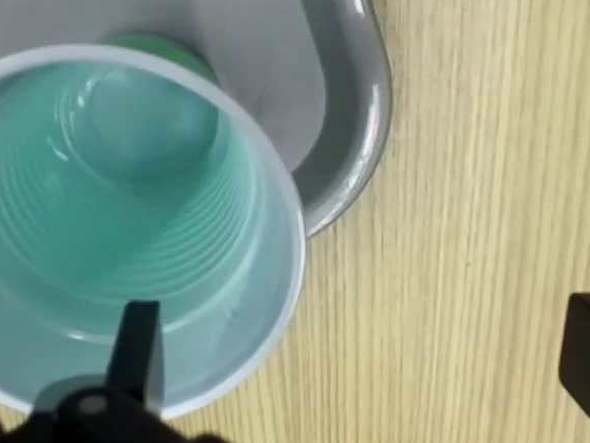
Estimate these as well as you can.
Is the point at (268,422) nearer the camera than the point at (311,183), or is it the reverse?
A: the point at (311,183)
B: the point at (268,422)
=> A
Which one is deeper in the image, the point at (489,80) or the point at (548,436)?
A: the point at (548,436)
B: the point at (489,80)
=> A
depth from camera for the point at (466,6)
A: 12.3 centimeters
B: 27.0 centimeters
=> B
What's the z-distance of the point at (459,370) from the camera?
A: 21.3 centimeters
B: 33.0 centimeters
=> B
